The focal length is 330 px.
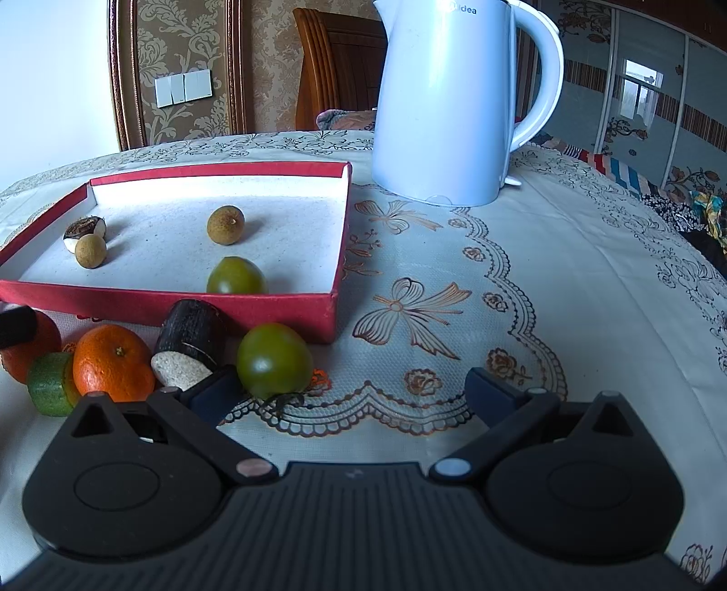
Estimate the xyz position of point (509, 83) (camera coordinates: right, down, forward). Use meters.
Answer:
(0.159, -0.206, 0.271)

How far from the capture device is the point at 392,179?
13.27 inches

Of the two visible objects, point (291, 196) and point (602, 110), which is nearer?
point (291, 196)

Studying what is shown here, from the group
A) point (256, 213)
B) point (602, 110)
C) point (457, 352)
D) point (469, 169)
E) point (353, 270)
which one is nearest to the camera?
point (457, 352)

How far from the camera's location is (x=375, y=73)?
1.17 metres

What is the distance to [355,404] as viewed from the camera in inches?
5.81

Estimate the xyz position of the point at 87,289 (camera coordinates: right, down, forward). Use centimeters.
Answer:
(-15.4, 0.1, 15.3)

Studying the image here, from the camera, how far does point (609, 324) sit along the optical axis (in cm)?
18.9

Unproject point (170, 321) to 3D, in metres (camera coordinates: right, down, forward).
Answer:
(-0.085, 0.016, 0.141)

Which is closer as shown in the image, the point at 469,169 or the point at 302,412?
the point at 302,412

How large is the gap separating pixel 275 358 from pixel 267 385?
0.01 meters

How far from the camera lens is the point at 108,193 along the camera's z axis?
31.3cm

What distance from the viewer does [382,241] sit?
0.26 m

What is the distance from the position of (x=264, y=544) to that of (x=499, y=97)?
1.183 feet

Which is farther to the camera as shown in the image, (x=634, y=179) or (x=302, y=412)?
(x=634, y=179)

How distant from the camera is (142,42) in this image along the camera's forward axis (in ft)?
1.99

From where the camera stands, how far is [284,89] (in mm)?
1064

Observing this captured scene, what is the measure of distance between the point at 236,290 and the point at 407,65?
0.878 feet

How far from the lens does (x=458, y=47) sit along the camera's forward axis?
0.24m

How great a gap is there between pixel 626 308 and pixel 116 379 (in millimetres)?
330

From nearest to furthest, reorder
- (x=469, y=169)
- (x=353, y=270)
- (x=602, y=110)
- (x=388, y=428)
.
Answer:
1. (x=388, y=428)
2. (x=353, y=270)
3. (x=469, y=169)
4. (x=602, y=110)

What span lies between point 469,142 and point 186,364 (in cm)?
30.2

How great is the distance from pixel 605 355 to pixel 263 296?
20.6cm
